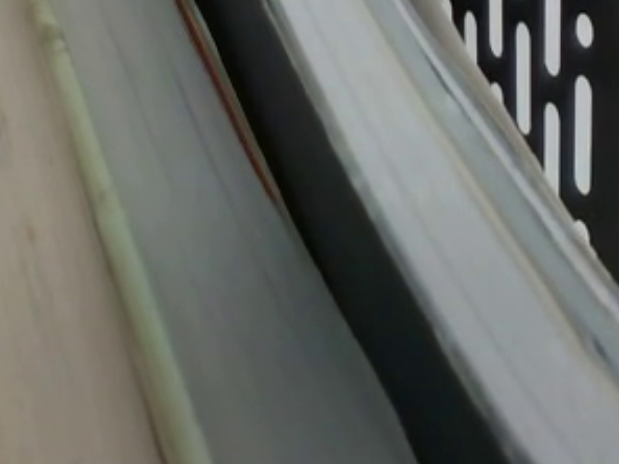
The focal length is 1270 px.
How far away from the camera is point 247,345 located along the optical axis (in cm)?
16.1

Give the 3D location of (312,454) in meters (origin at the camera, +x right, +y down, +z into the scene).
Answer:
(0.000, 0.026, 0.147)

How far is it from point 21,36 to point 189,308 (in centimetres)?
7.4

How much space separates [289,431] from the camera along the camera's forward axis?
0.150 m

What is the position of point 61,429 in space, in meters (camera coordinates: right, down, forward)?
(-0.028, 0.022, 0.143)

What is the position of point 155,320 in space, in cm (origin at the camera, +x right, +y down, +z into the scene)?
(-1.9, 1.1, 16.0)

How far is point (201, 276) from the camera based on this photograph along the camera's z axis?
0.171 metres

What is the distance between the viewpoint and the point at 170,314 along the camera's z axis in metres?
0.163

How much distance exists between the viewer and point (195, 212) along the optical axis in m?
0.184

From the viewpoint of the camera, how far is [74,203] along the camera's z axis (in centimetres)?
17.9

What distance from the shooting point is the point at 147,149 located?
195mm

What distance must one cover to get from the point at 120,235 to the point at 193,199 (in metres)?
0.017

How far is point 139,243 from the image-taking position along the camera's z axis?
0.174m

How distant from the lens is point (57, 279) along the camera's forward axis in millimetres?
165

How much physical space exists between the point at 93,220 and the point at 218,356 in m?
0.031
